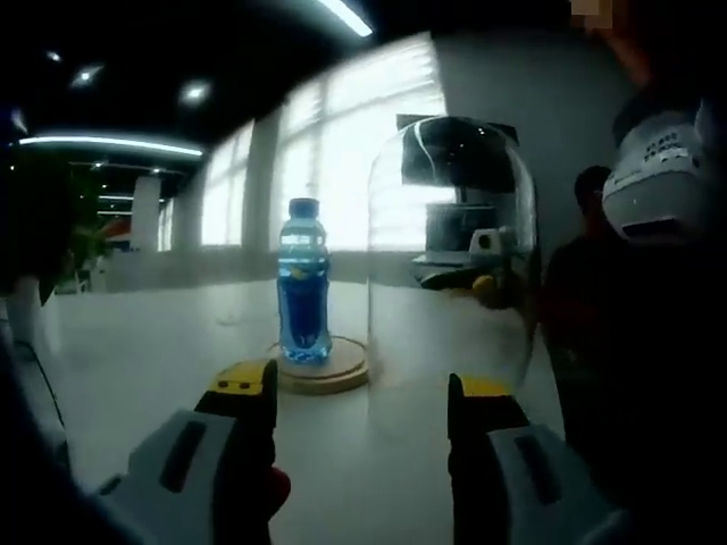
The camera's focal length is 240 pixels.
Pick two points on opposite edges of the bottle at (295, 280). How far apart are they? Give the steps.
Actual span: about 6.4 cm
Edge pixels: (277, 281), (328, 280)
Span in the image = sqrt((328 - 277)^2 + (281 - 280)^2) = 51 px
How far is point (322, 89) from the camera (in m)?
1.956
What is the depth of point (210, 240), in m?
3.445
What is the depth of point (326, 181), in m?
1.909
